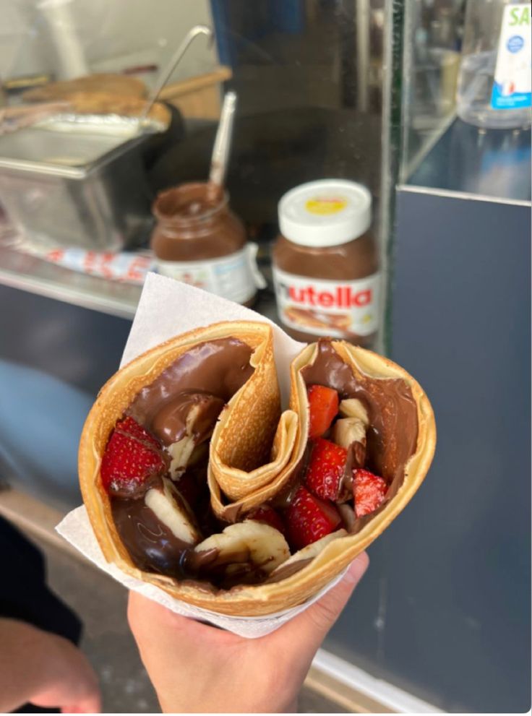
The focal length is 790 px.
i need the depth for the glass jar @ x=203, y=241
I need it in cm. Just the number.
76

Work out which of the spot at pixel x=333, y=277 and the spot at pixel x=207, y=381 is closer to the camera.
spot at pixel x=207, y=381

What's the as-the-crow-flies distance from the white jar lid @ x=325, y=212 to the nutella jar @ x=327, y=263, in cm? Just the number.
5

What's the depth of the white jar lid @ x=325, y=212 in this frame, in cm? Just the number.
71

What depth does the camera see the nutella jar @ x=327, y=263 at, in cm? Just the number.
70

